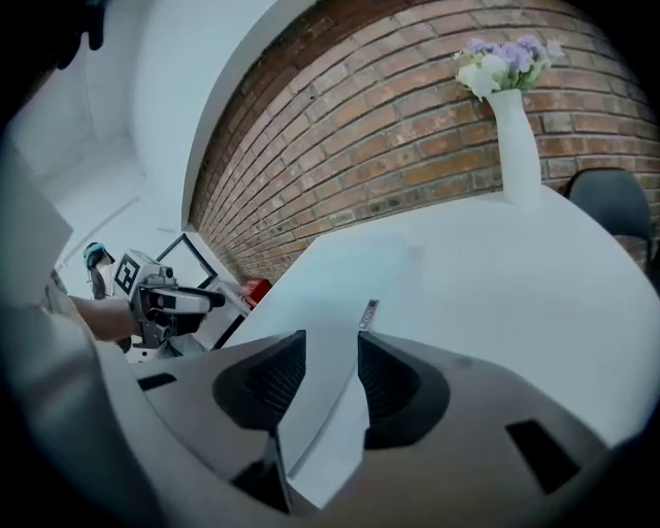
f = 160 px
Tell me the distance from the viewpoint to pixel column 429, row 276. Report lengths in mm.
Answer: 228 millimetres.
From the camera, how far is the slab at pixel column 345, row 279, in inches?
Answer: 13.3 inches.
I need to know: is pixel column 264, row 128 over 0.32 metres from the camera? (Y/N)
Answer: Y.
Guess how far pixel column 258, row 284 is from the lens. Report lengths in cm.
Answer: 128.1 centimetres.
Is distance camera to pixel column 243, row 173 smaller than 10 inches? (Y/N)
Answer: N.
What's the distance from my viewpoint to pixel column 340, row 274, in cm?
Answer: 36.4 centimetres.
